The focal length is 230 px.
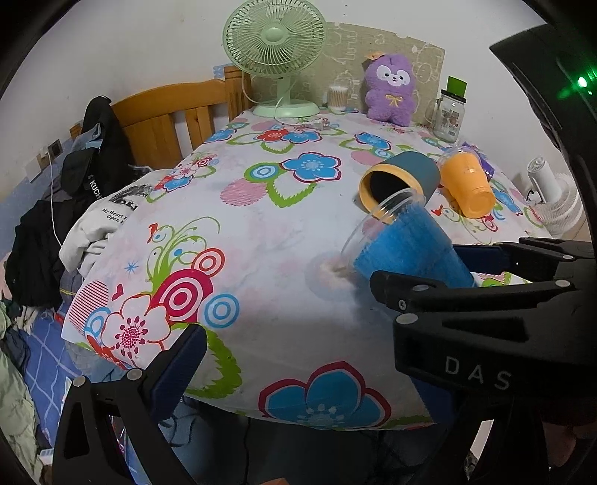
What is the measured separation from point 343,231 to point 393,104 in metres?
0.478

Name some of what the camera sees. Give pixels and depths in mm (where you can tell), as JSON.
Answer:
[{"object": "green fan", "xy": [276, 56]}, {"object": "glass jar", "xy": [448, 116]}, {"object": "purple plush toy", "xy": [390, 90], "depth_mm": 429}]

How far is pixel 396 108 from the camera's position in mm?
455

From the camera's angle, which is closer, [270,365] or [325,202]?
[270,365]

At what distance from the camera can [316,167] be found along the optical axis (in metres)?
0.294

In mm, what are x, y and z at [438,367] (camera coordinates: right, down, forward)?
(41, 32, 54)

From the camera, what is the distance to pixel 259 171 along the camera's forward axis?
0.942 ft

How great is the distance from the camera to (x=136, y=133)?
0.613m

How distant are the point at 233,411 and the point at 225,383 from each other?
2.0 cm

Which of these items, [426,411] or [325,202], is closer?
[426,411]

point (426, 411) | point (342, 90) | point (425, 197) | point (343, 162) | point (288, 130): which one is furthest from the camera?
point (342, 90)

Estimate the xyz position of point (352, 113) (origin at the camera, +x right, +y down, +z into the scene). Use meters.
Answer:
(0.143, -0.404, 0.528)

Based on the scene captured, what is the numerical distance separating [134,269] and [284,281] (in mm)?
147

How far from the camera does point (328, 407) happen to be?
0.379 feet

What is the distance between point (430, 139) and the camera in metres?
0.444

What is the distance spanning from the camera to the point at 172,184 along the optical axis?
0.273 m

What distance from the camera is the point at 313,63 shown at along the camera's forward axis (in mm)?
473

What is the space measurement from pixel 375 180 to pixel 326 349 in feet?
0.570
